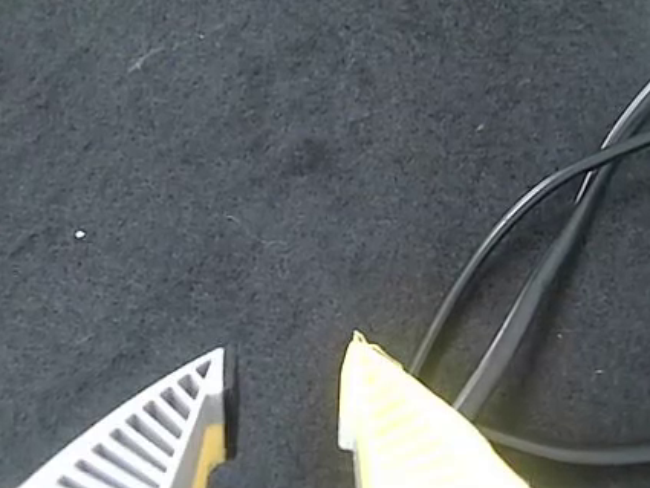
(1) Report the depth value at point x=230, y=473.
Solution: 15.2cm
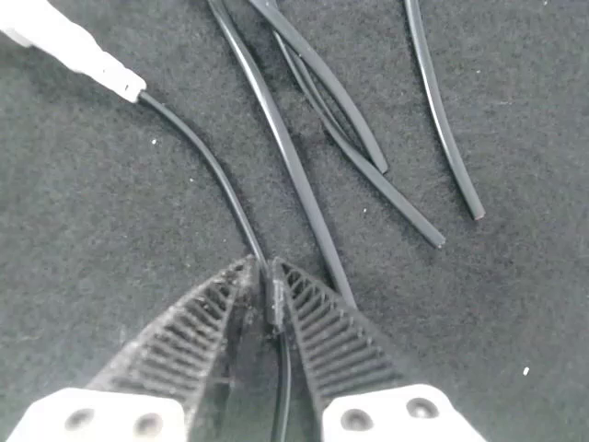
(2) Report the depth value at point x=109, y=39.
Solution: 12.9cm
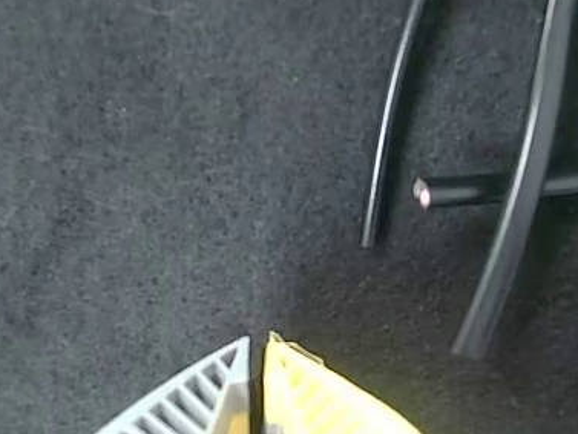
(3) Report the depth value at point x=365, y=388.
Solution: 12.9cm
